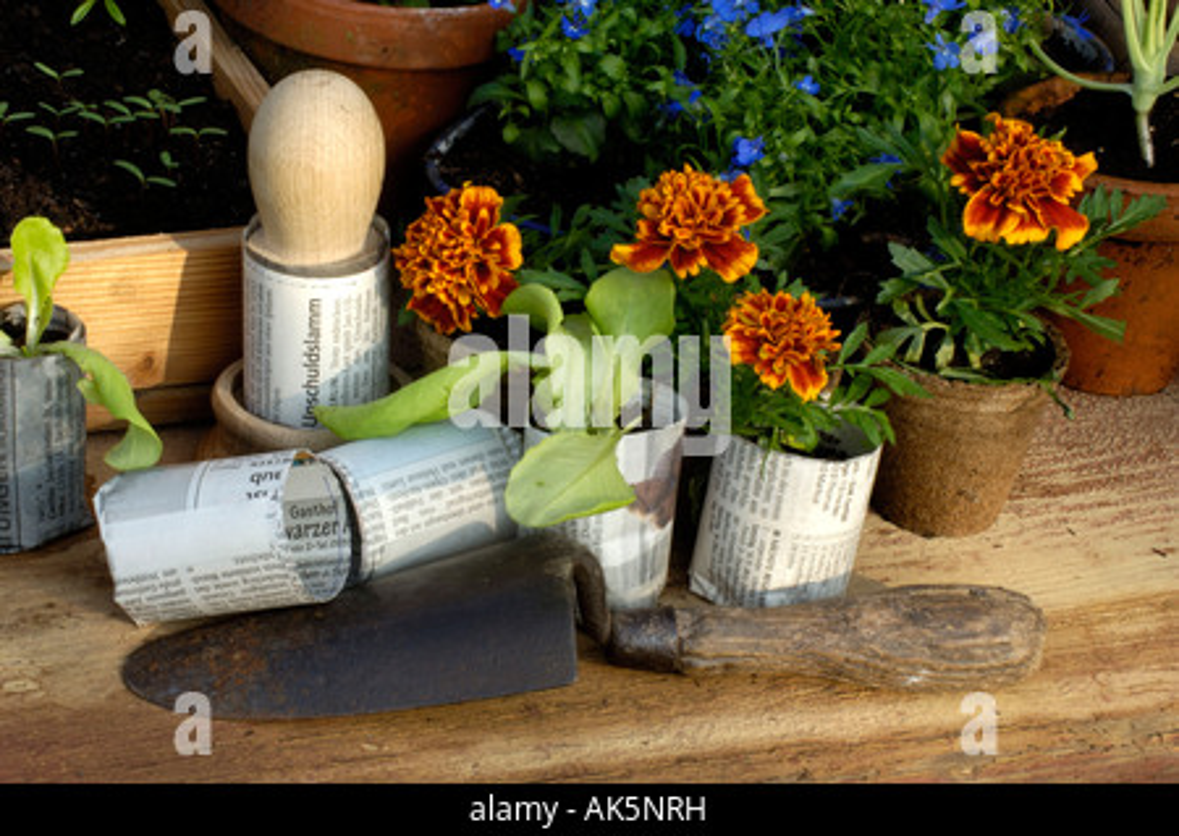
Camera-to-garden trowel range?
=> It's roughly 68.0 cm from the lens.
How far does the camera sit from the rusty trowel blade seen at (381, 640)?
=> About 67.7 cm.
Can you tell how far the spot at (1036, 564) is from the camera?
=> Around 76.4 cm.
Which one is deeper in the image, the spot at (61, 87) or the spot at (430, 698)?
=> The spot at (61, 87) is farther.
